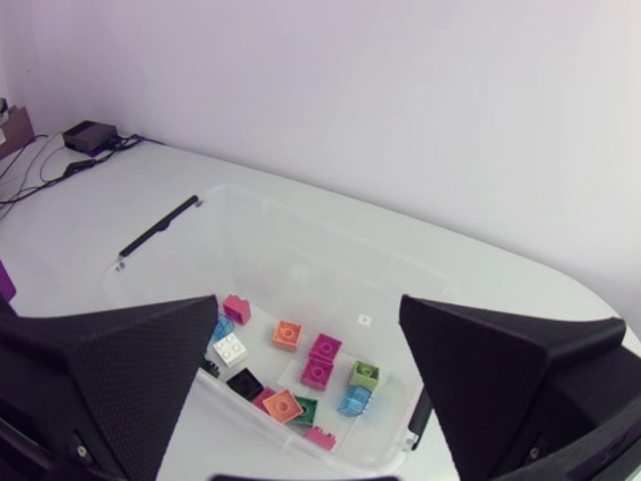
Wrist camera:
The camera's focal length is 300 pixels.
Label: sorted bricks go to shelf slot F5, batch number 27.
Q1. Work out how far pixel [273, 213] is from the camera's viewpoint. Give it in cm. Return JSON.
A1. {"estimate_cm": 31.3}

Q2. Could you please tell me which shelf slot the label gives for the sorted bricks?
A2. Shelf slot F5

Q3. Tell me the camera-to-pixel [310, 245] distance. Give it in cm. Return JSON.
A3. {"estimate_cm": 31.0}

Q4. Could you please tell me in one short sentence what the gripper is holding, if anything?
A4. The gripper is not holding anything.

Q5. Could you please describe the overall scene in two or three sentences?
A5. A clear plastic container with black handles sits on a white surface against a plain pale wall, with a number of small colourful toy bricks inside it. Two dark gripper fingers reach in from the lower part of the view. A small dark box and some black cables lie in the background on the left.

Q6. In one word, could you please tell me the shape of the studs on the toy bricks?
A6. Round

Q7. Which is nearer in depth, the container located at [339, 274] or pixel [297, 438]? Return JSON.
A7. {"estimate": "pixel [297, 438]"}

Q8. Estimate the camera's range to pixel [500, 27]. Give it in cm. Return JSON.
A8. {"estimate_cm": 31.5}

